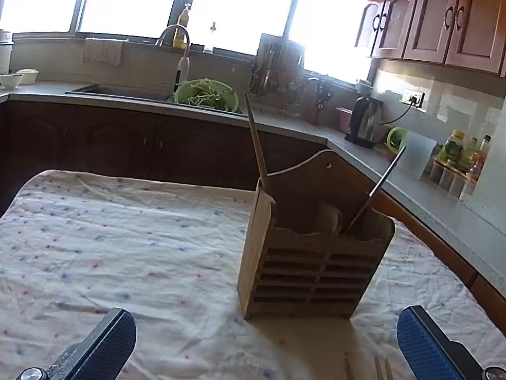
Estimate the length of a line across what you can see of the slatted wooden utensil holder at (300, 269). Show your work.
True size ~ 18.7 cm
Edges: (302, 315), (337, 154)
Size in the image = sqrt((337 - 302)**2 + (315 - 154)**2) = 165 px
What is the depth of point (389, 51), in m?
1.335
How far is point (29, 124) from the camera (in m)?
1.016
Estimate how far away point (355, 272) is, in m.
0.342
